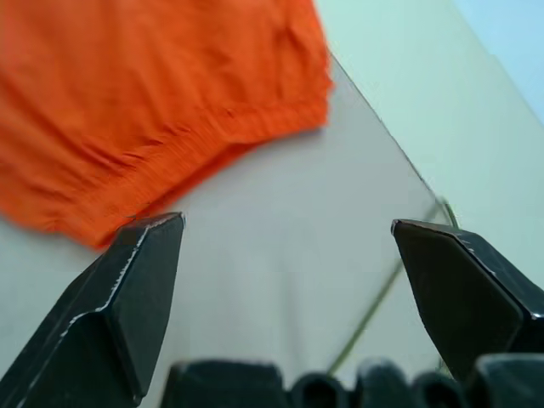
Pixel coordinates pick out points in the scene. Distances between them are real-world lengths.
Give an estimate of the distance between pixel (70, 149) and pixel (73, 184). About 23 mm
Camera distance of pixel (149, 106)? About 242 mm
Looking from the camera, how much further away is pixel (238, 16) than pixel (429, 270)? About 209 mm
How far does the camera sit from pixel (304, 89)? About 318 mm
